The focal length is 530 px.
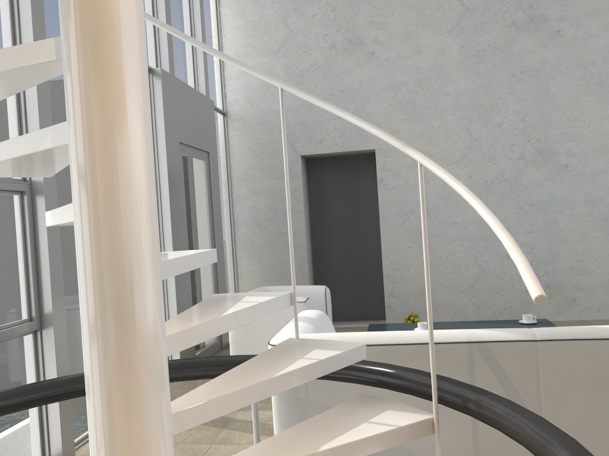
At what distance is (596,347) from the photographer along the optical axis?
238 centimetres

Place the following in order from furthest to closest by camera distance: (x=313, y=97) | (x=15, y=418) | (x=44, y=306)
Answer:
(x=44, y=306)
(x=15, y=418)
(x=313, y=97)

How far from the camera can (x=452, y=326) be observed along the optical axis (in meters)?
4.18

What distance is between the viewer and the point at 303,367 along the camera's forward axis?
1.80 metres

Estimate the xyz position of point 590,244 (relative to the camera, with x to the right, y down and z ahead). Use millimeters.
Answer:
(3173, 188, 5844)

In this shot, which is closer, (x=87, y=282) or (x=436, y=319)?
(x=87, y=282)

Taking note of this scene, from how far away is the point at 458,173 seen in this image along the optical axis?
6071 mm

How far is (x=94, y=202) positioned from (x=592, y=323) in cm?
580

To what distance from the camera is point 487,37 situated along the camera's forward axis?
5.98m

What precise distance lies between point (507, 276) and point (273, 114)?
11.0 ft

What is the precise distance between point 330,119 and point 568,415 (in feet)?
14.9

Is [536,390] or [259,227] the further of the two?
[259,227]

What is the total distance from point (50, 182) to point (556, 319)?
5.34 m

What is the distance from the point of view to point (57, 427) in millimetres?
2948

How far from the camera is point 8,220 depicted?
2.80m

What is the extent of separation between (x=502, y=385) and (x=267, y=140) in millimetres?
4590

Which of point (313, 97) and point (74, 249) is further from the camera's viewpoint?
point (74, 249)

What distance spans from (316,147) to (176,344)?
5.04 m

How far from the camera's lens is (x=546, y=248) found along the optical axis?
5926mm

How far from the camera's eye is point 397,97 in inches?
243

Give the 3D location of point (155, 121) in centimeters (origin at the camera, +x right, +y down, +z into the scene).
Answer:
(-129, -92, 455)

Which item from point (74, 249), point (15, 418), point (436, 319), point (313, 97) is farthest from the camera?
point (436, 319)

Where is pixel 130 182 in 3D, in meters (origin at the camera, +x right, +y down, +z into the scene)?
(-0.41, -0.11, 1.25)
